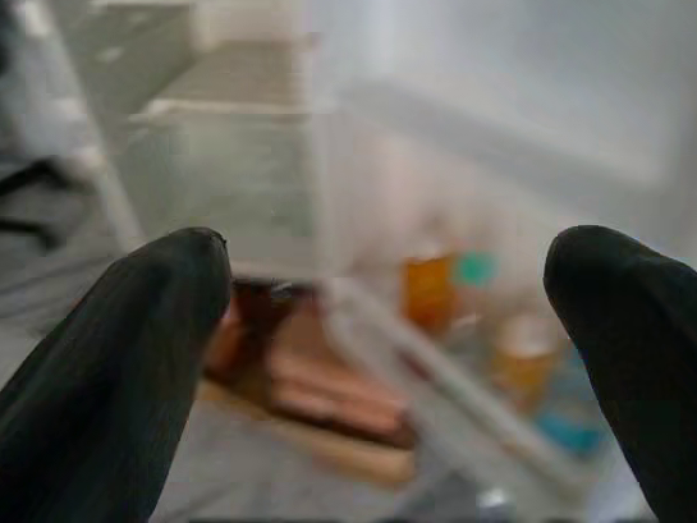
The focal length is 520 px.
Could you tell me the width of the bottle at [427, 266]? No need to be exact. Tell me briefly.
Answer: It's about 0.05 metres across.
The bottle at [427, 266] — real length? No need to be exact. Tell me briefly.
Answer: That's around 0.11 metres.
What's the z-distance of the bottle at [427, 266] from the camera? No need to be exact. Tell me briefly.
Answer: I'd estimate 0.51 metres.
